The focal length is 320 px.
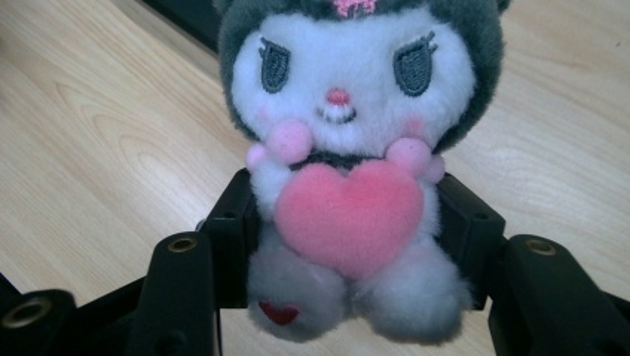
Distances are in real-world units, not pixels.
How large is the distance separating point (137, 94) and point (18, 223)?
13.6 centimetres

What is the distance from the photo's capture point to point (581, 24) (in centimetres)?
20.8

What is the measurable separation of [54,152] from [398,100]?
11.31 inches

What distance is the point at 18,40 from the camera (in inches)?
10.52

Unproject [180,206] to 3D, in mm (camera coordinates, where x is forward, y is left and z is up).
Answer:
(230, 96, -21)

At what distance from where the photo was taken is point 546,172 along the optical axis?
0.659 feet

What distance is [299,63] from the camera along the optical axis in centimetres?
6.4

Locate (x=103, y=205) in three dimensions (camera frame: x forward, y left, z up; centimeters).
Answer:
(23.9, 15.7, -2.1)

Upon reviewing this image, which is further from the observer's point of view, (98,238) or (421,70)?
(98,238)

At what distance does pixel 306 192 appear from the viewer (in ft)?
0.22

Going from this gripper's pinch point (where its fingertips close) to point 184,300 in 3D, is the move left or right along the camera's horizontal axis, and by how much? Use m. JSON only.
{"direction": "left", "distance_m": 0.030}

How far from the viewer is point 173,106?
0.789 feet

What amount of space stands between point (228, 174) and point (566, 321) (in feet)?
0.68

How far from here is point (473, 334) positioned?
196mm

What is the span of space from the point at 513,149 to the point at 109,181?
0.930ft

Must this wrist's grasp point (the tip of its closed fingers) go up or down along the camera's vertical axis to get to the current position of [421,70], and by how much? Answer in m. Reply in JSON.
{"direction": "up", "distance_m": 0.028}

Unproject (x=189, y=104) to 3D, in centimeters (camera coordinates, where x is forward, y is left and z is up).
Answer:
(23.9, 9.3, 5.4)

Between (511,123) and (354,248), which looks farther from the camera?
(511,123)

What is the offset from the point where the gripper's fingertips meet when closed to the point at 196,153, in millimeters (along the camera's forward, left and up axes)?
(121, 94, 24)

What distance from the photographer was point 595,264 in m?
0.19

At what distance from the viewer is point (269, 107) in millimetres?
68

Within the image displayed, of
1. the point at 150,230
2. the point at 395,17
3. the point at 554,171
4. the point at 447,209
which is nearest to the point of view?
the point at 395,17

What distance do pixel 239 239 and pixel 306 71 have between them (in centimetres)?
3.9

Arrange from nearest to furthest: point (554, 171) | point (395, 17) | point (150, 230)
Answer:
point (395, 17), point (554, 171), point (150, 230)

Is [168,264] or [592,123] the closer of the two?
[168,264]

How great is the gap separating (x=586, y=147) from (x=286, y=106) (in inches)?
8.63

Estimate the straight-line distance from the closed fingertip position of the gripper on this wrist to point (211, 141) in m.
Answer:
0.15
